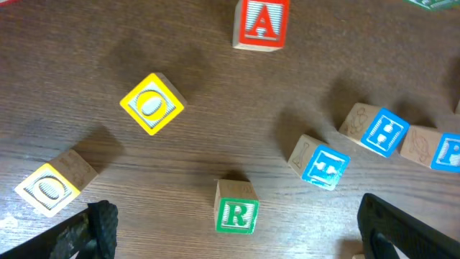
quick check: the blue block located at (328, 164) left or right of the tool tip
right
Ignoring left-right and up-down, how far ahead of the fingers along the gripper's pointing direction is the blue block located at (328, 164)? (in cm)
7.6
